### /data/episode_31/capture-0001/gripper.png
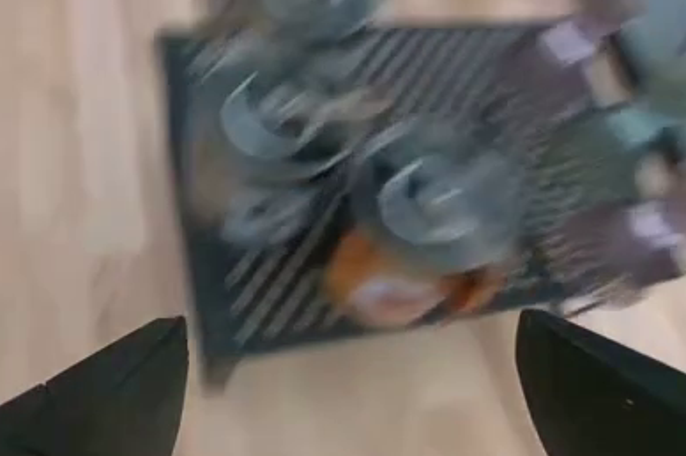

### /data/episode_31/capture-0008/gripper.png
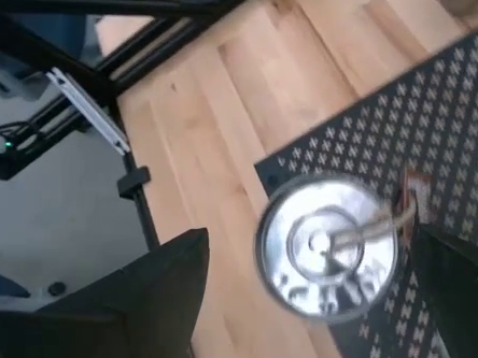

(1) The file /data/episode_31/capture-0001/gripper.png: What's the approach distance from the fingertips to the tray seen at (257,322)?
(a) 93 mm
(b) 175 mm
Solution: (b)
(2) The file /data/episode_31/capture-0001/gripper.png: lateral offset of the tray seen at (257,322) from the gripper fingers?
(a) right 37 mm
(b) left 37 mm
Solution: (b)
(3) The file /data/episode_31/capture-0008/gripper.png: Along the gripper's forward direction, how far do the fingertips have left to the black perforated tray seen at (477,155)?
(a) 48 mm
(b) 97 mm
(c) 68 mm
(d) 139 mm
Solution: (d)
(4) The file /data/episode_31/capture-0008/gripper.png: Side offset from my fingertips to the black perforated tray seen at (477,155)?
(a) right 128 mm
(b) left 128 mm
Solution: (a)
